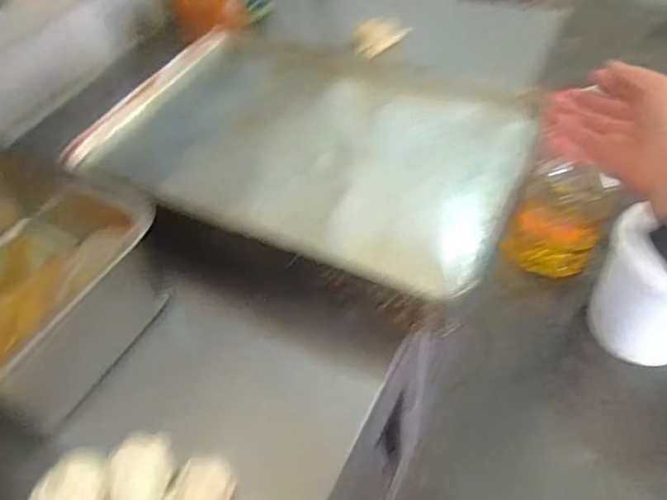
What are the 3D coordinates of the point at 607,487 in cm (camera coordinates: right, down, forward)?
(62.8, 54.3, 121.7)

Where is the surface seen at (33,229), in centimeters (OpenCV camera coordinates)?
(-43.2, -2.9, 76.7)

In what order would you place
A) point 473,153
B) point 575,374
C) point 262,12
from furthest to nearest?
1. point 575,374
2. point 262,12
3. point 473,153

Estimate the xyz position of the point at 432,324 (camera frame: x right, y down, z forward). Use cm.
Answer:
(11.3, 8.5, 60.3)

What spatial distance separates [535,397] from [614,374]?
10.75 inches

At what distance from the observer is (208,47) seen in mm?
896

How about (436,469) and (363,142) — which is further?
(436,469)

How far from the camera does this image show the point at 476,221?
0.659 metres

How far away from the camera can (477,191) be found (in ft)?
2.262

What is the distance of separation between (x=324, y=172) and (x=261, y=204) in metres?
0.105

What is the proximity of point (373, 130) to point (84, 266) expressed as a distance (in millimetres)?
458

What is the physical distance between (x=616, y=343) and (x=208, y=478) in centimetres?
126.1

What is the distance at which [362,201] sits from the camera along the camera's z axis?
0.697 m

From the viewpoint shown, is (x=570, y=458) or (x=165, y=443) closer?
(x=165, y=443)

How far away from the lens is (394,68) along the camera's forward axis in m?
0.949

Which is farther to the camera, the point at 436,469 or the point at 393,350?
the point at 436,469

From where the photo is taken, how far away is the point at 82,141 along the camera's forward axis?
30.34 inches

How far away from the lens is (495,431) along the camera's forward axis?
128.1cm

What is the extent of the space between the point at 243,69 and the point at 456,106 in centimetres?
35.1

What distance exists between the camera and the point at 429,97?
863 mm

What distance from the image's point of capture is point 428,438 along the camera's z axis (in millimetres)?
1262

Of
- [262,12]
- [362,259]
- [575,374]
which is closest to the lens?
[362,259]

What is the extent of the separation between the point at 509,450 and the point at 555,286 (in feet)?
1.712
